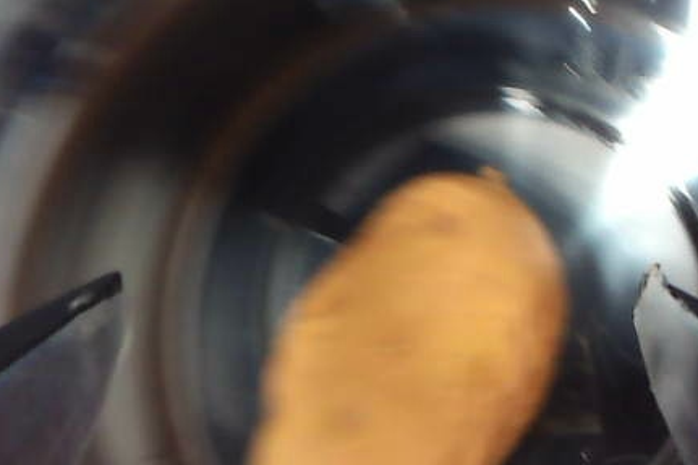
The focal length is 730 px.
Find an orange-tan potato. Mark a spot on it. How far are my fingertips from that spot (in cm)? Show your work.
Where the fingertips would meet: pixel (384, 292), depth ≈ 13.4 cm
Orange-tan potato: pixel (412, 350), depth ≈ 15.2 cm
Ahead = object depth − fingertip depth = 15.2 − 13.4 = 1.8 cm
Right of the fingertips ≈ 0.6 cm
Down from the fingertips ≈ 1.5 cm
Total distance = √(ahead² + right² + down²) = √(1.8² + 0.6² + 1.5²) = 2.4 cm
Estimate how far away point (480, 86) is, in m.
0.227
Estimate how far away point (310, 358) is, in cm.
15.8
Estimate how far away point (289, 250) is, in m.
0.230
